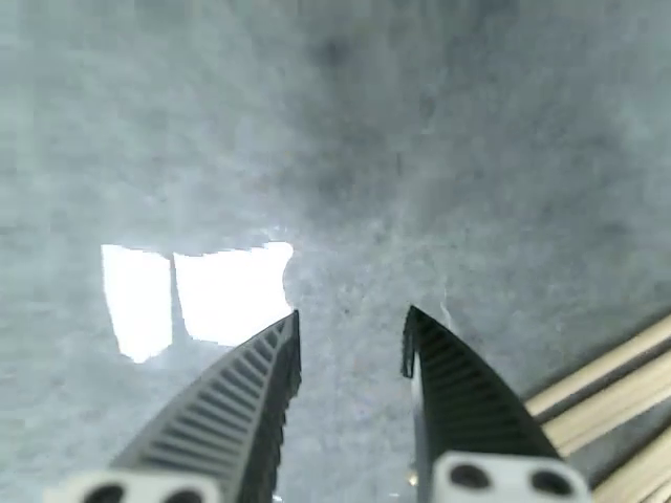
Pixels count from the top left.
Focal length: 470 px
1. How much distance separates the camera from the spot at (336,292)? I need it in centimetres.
16.7 centimetres
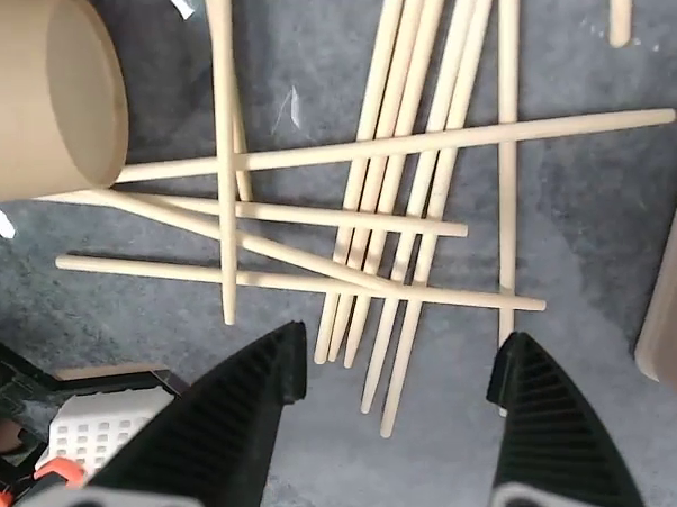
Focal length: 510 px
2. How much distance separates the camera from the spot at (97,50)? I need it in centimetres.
15.2 centimetres
